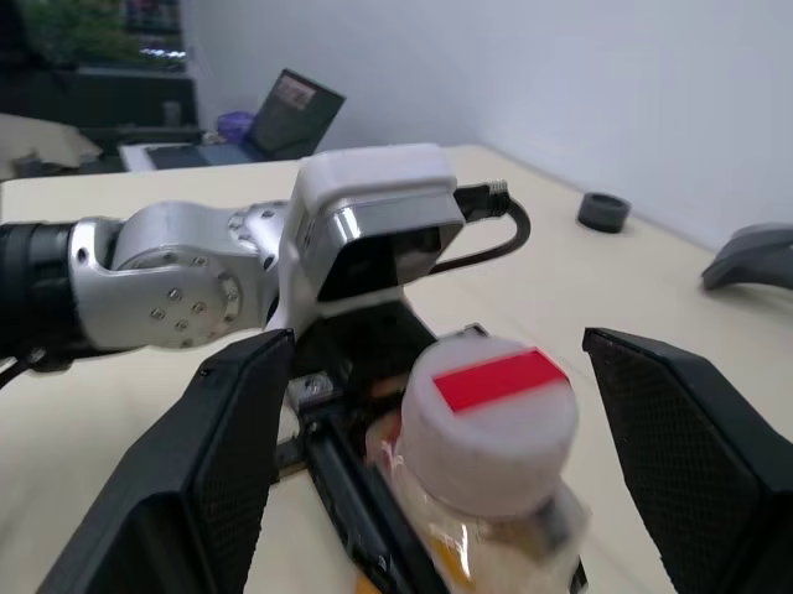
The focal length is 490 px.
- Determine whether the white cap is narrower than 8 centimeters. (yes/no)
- Yes
